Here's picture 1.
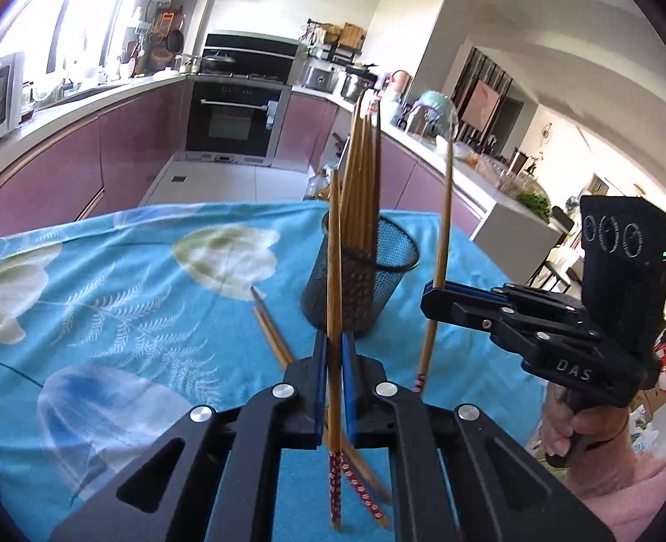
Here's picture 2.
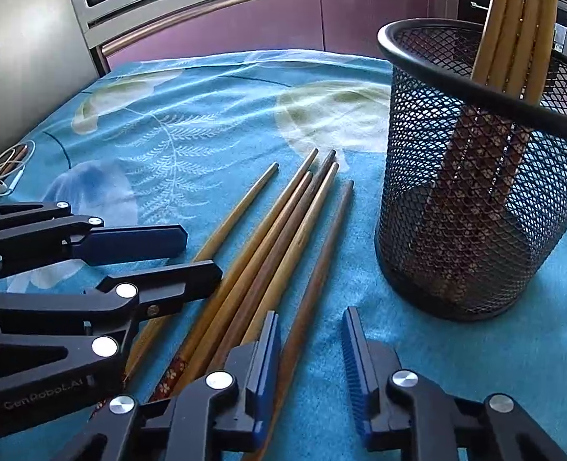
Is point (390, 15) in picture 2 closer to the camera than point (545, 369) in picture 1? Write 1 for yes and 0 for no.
0
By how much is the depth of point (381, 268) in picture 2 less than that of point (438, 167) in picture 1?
70.3 cm.
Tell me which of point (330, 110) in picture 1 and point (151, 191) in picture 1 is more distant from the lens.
Point (330, 110) in picture 1.
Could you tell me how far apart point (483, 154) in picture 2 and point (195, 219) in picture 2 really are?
Approx. 15.1 cm.
